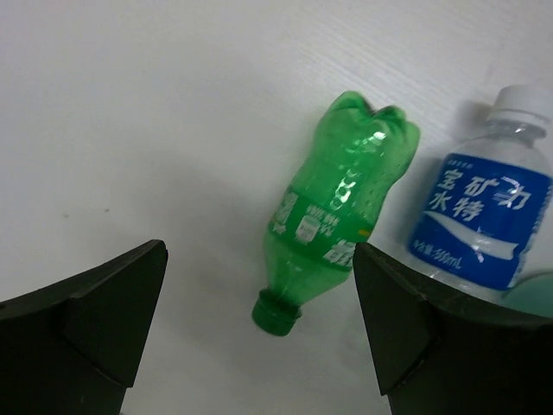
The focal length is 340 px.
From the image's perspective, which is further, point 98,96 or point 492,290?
point 98,96

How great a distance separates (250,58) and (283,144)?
64 mm

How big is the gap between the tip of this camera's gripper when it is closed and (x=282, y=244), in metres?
0.055

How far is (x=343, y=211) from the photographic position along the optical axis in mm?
191

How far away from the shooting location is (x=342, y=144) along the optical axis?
0.631ft

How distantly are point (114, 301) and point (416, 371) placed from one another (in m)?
0.087

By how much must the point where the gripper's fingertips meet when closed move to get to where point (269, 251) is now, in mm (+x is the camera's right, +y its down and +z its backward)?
(5, 9, -67)

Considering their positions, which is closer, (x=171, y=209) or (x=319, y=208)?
(x=319, y=208)

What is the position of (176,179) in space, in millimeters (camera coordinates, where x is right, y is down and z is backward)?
(-70, -24, -256)

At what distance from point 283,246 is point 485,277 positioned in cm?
11.2

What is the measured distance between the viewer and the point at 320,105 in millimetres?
236

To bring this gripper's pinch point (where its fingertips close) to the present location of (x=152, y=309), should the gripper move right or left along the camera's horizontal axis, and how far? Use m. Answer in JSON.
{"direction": "left", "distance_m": 0.042}

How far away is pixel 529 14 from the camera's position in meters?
0.213

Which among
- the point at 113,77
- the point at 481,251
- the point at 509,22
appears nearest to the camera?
the point at 481,251

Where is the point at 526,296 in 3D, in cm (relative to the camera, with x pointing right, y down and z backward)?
(17.7, 5.9, -23.1)

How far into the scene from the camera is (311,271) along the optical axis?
0.200 meters

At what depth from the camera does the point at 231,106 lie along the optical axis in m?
0.243

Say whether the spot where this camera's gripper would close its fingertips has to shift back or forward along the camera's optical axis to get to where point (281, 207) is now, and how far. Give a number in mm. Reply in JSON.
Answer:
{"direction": "forward", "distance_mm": 60}

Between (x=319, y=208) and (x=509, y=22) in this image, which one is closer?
(x=319, y=208)

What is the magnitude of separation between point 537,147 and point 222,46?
0.739 feet

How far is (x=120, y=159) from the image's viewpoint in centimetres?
25.8

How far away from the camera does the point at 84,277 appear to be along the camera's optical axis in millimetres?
100

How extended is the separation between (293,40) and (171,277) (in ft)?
0.648

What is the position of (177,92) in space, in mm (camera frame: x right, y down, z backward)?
(-67, -86, -245)

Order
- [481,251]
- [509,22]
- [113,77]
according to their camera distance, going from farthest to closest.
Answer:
[113,77] → [509,22] → [481,251]

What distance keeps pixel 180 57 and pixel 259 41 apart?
0.058m

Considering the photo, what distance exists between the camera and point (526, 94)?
18.6 centimetres
